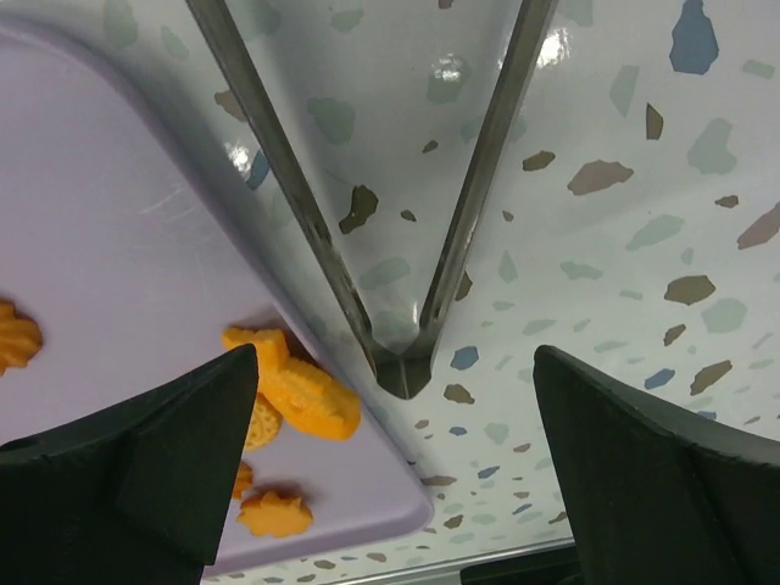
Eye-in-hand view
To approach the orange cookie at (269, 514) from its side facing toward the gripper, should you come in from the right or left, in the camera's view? right
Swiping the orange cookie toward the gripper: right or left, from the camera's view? right
